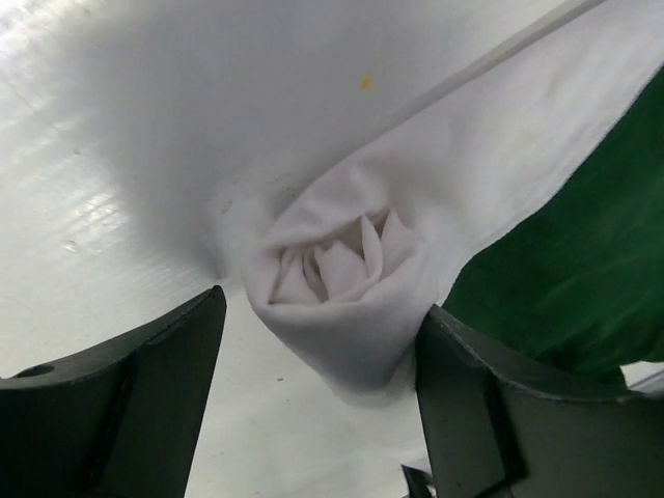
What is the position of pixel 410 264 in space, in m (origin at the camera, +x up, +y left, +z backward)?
(-0.004, -0.025, -0.125)

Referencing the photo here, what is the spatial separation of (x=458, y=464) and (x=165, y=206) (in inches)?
4.29

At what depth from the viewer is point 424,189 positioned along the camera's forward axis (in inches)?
5.54

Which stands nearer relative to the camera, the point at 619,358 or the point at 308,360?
the point at 308,360

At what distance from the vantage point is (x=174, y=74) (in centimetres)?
10.5

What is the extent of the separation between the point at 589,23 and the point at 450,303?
0.406 ft

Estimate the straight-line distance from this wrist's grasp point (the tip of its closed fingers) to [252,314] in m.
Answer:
0.037

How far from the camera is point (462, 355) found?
0.290 feet

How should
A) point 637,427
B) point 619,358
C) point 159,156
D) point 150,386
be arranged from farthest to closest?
point 619,358 > point 159,156 > point 150,386 > point 637,427

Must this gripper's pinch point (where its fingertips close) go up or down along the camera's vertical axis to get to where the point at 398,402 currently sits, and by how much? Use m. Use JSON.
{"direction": "down", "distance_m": 0.040}

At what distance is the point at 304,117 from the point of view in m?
0.122

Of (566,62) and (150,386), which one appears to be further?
(566,62)

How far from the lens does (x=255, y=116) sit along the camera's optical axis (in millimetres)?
118

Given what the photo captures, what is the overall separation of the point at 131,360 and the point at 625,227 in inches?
8.38

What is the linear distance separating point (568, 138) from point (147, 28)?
0.141m

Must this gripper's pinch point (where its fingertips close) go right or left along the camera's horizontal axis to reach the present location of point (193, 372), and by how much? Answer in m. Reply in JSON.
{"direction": "left", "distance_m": 0.034}

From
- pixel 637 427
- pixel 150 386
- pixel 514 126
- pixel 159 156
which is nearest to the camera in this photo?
pixel 637 427

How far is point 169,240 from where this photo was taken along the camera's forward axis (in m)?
0.137

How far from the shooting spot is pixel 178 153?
11.9 centimetres

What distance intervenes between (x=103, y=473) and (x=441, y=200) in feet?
0.403

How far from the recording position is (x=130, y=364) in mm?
82

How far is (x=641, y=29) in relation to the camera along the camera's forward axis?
0.127 m

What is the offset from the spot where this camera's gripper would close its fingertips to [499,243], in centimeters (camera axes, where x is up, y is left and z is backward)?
(2.1, -8.2, -3.3)

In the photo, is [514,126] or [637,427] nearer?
[637,427]

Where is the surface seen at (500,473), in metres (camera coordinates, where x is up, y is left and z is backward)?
(-0.038, -0.029, -0.069)

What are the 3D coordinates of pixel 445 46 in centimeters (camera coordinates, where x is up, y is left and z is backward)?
(6.1, -3.4, -12.0)

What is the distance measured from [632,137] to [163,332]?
179mm
